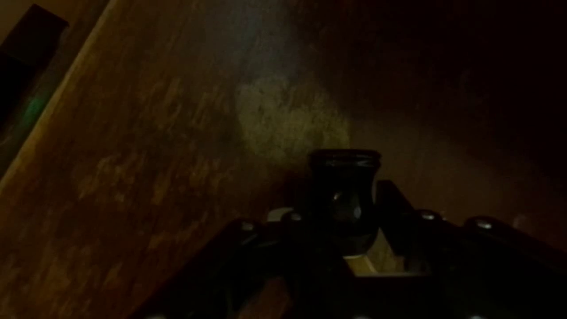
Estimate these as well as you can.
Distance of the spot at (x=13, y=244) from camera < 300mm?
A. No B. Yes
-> B
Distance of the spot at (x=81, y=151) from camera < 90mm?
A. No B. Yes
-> A
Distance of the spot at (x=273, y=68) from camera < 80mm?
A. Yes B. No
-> B
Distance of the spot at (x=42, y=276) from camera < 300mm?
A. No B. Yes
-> B
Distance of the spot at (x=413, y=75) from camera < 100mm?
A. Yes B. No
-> B
